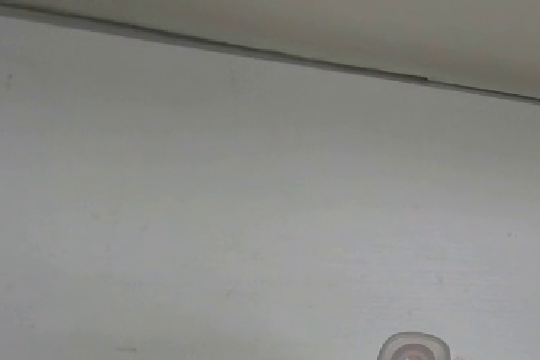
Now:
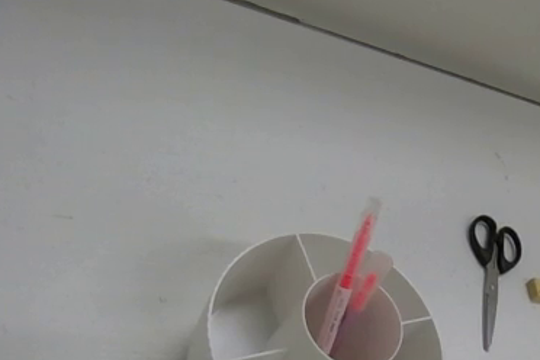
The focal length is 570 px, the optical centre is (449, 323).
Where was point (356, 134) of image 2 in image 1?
[487, 206]
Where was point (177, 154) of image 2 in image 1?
[266, 258]
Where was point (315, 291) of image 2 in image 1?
out of view
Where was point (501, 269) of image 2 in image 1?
out of view
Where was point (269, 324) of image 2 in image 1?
out of view
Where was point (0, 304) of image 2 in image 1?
out of view
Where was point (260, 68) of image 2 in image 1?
[375, 142]
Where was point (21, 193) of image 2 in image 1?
[88, 325]
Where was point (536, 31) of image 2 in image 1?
out of view
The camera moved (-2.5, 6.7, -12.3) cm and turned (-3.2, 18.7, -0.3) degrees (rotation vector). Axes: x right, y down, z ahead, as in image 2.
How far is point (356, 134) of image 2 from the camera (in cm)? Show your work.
Match in image 1: (487, 206)
Lens distortion: small
With the camera's turn undone = (487, 206) rotated by (3.2, -18.7, 0.3) degrees = (297, 167)
Shift in x = 297 - 356 = -59 px
Pixels from centre = 297 - 449 = -152 px
Depth = (focal length * move right - pixels from centre * move ahead) / shift = (570 * (-2.5) - (-152) * (-12.3)) / (-59) = (-1425 - 1869.6) / (-59) = -3294.6 / (-59) = 55.8 cm
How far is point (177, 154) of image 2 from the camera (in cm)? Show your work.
Match in image 1: (266, 258)
Lens distortion: small
With the camera's turn undone = (266, 258) rotated by (3.2, -18.7, 0.3) degrees = (25, 208)
Shift in x = 25 - 177 = -152 px
Pixels from centre = 25 - 449 = -424 px
Depth = (focal length * move right - pixels from centre * move ahead) / shift = (570 * (-2.5) - (-424) * (-12.3)) / (-152) = (-1425 - 5215.2) / (-152) = -6640.2 / (-152) = 43.7 cm
